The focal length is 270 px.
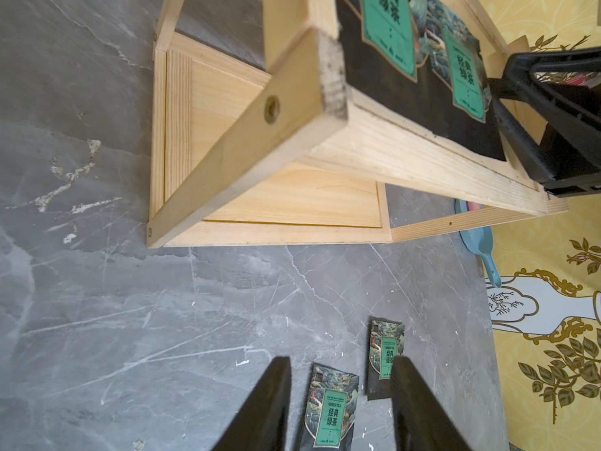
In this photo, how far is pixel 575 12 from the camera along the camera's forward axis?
369mm

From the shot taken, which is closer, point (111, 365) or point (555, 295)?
point (111, 365)

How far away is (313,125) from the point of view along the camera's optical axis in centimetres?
6.0

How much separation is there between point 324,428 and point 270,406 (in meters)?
0.284

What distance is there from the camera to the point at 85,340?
0.213 meters

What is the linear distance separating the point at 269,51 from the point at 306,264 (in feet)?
0.893

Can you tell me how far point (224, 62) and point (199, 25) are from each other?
0.058 m

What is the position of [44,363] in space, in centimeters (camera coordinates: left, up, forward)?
(16.1, -8.2, 20.1)

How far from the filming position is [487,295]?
0.672 meters

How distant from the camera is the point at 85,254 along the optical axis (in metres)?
0.220

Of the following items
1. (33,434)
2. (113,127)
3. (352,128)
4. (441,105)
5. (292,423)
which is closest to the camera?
(352,128)

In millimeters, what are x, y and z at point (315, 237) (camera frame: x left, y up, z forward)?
(-19, -12, 312)

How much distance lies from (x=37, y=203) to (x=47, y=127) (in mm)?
53

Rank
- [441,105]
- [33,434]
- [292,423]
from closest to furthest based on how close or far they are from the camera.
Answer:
[441,105] → [33,434] → [292,423]

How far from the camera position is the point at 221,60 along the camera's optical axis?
281 millimetres

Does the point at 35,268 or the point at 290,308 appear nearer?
the point at 35,268

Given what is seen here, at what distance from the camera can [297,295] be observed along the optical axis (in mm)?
314

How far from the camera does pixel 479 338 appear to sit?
55.4 centimetres

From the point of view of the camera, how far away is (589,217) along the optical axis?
20.38 inches

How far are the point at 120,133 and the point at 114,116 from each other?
0.045ft

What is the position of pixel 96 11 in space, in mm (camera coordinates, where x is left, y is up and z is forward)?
(169, 169, 250)

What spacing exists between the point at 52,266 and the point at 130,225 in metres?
0.051

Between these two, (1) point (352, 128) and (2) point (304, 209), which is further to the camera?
(2) point (304, 209)
